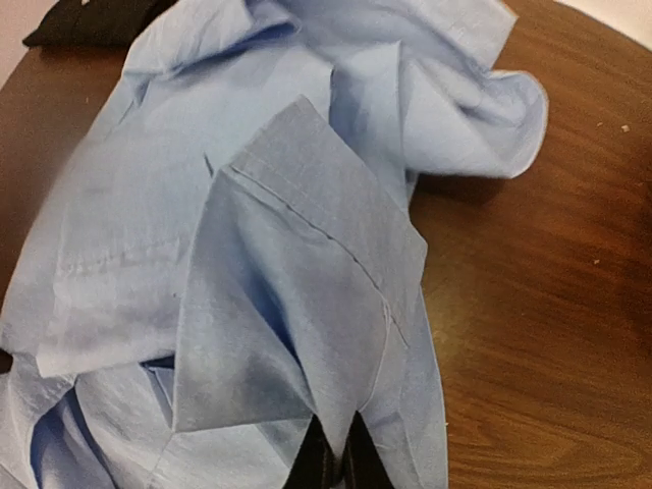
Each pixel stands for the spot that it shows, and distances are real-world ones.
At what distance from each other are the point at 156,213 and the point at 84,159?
0.115 metres

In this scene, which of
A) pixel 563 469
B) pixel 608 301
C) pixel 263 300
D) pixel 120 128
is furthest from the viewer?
pixel 120 128

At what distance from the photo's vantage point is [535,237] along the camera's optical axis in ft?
0.648

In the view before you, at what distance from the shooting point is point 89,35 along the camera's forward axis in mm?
274

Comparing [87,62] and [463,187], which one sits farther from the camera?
[87,62]

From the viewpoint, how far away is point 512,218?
20.3 cm

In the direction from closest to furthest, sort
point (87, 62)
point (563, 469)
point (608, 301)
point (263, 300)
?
1. point (263, 300)
2. point (563, 469)
3. point (608, 301)
4. point (87, 62)

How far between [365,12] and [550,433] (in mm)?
303

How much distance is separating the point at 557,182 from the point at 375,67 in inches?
5.86

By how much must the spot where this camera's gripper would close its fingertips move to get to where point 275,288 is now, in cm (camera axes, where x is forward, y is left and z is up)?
(1.0, 1.8, 4.1)

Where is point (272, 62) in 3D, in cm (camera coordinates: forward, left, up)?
(20.8, 3.9, 12.0)

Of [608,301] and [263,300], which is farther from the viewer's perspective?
[608,301]

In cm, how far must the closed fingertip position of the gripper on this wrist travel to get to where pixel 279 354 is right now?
2.8

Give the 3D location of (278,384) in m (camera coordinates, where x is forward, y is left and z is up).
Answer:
(0.098, 0.016, -0.043)

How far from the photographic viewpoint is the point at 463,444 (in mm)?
169

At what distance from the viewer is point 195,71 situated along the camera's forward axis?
0.222 metres

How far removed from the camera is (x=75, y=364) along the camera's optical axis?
0.620ft

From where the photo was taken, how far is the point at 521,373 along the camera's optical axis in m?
0.177

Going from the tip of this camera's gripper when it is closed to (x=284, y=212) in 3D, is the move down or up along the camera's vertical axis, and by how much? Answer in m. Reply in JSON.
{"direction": "up", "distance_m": 0.064}

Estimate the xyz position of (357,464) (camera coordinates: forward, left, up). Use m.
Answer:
(0.064, -0.006, -0.048)

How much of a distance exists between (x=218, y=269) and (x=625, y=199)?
280mm

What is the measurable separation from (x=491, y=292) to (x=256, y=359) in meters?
0.152

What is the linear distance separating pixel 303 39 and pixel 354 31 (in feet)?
0.120

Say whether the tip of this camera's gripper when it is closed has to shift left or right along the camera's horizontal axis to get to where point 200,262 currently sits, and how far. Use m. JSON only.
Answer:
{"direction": "left", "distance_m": 0.038}

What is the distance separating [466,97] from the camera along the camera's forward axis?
0.661 ft

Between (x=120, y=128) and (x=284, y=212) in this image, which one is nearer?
(x=284, y=212)

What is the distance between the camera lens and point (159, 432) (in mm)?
179
